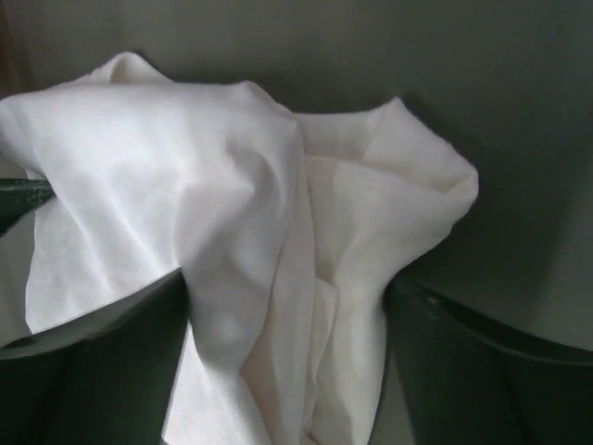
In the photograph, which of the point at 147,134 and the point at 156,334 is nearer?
the point at 156,334

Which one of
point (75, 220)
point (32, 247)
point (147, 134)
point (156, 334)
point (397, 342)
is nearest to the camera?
point (156, 334)

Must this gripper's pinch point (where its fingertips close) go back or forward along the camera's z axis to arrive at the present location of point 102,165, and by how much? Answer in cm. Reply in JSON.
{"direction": "forward", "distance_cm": 2.8}

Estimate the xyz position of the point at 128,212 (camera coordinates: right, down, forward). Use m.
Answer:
(-0.080, -0.006, 0.173)

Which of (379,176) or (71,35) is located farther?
(71,35)

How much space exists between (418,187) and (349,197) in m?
0.024

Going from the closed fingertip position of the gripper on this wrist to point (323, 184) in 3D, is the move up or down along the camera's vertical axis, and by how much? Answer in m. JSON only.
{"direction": "up", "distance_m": 0.035}

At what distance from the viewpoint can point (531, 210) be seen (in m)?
0.114

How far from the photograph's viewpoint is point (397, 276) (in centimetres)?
13.3

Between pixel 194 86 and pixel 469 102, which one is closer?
pixel 469 102

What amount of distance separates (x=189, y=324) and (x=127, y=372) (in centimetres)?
5.7

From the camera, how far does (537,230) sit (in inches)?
4.53

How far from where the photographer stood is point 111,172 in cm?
17.4

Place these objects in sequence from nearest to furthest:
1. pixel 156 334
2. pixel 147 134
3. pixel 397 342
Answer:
pixel 156 334 < pixel 397 342 < pixel 147 134

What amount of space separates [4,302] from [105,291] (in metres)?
0.370

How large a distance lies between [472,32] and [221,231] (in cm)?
10.2

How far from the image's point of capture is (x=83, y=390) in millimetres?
71

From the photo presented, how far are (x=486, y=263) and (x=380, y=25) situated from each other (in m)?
0.091

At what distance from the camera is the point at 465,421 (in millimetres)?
80

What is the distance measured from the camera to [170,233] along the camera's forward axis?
156 mm

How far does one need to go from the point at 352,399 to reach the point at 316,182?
100mm

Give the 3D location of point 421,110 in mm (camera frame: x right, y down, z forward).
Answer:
(43, -39, 124)

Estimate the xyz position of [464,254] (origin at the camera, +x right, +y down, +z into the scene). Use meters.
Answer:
(0.060, 0.010, 0.130)

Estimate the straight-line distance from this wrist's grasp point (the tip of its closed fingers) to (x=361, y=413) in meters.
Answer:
0.074

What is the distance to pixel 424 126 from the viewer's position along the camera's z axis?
12.1 centimetres

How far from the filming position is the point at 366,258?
131mm

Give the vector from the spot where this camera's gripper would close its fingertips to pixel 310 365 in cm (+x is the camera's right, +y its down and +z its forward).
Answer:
(1.0, 4.0, 0.6)
